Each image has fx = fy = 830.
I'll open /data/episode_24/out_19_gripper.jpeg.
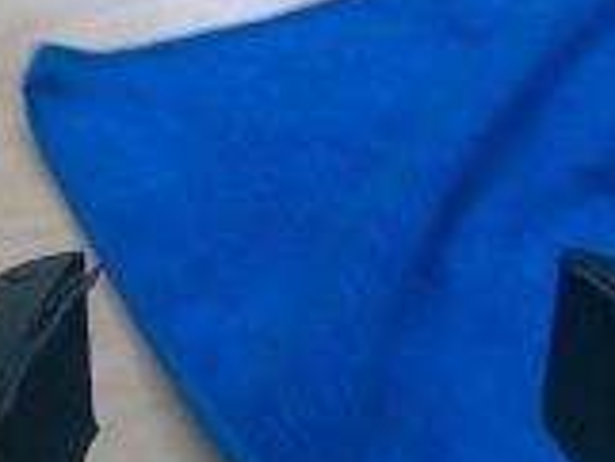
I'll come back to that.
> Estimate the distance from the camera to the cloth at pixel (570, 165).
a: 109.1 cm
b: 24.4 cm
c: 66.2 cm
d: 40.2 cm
b
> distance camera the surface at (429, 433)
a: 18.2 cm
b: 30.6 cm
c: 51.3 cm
a
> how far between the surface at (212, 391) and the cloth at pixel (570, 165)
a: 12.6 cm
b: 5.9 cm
a
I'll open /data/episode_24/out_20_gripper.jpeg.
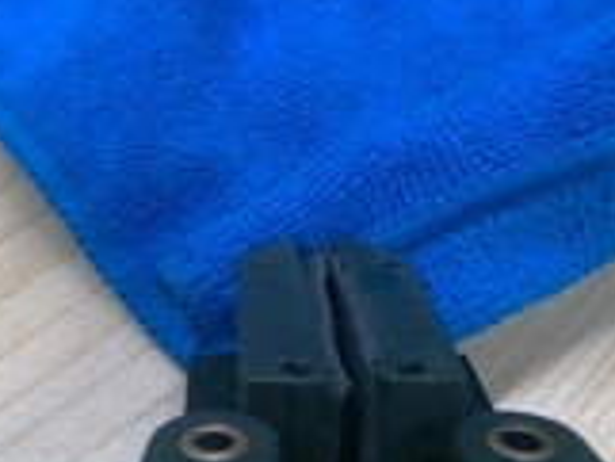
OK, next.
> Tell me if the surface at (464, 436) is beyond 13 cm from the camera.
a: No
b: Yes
a
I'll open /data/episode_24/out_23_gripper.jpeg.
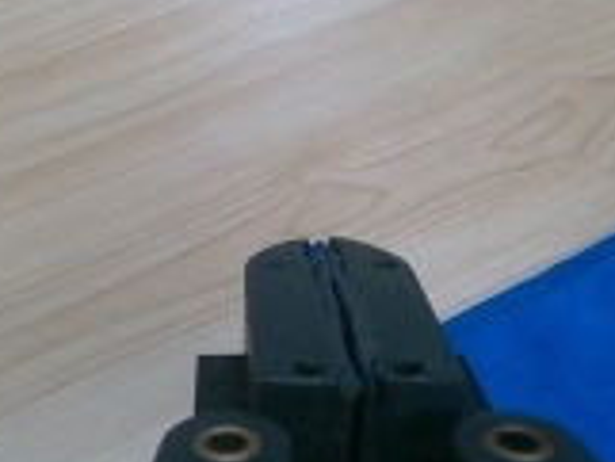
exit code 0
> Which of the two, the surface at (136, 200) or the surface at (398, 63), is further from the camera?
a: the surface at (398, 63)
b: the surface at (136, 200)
a
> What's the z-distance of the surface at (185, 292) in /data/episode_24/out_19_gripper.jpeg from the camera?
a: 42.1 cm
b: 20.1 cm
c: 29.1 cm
b
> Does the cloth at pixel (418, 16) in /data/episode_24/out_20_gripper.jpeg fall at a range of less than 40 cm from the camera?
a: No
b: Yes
b
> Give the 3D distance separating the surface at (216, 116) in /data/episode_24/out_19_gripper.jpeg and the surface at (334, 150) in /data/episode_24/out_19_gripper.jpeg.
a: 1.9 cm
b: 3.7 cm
b
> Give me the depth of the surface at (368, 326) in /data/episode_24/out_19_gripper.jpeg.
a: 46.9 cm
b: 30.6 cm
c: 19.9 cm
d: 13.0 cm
c
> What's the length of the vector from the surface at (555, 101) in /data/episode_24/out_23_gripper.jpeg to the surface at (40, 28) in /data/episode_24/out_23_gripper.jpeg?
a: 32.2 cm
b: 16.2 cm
b
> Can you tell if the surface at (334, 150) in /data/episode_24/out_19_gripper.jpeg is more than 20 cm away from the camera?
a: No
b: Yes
b
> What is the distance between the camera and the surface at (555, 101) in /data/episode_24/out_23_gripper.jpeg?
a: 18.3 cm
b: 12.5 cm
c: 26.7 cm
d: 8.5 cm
c
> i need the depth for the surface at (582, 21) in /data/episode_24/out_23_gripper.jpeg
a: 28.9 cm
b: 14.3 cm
a
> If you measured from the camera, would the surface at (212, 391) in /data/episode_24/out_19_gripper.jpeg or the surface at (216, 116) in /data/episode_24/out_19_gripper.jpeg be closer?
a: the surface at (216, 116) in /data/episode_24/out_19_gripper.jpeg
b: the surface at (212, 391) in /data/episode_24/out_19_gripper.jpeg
b
